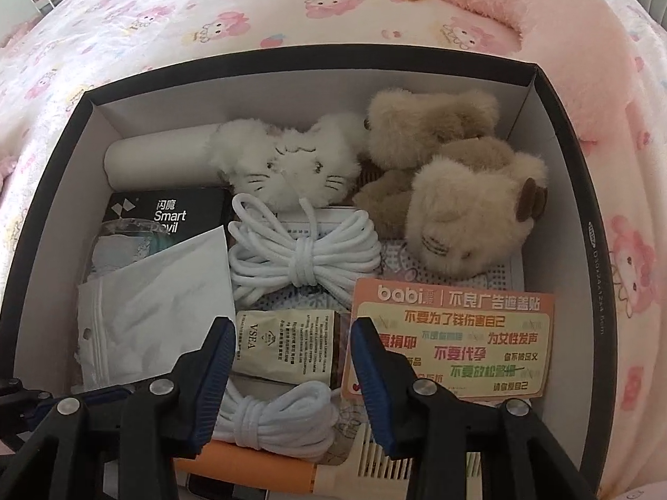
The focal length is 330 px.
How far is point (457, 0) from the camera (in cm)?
31.3
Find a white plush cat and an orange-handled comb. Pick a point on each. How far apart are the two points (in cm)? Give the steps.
White plush cat: at (291, 160), depth ≈ 17.7 cm
Orange-handled comb: at (260, 460), depth ≈ 11.7 cm
Gap in the image plane ≈ 14.1 cm
Depth gap = 17.7 − 11.7 = 6.0 cm
Straight-line distance = √(gap in the image plane² + depth gap²) = √(14.1² + 6.0²) = 15.3 cm
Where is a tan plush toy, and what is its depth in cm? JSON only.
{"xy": [454, 192], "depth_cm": 11.9}
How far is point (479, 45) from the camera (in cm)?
27.8
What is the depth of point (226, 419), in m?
0.129
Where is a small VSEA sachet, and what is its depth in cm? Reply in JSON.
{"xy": [286, 344], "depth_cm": 14.3}
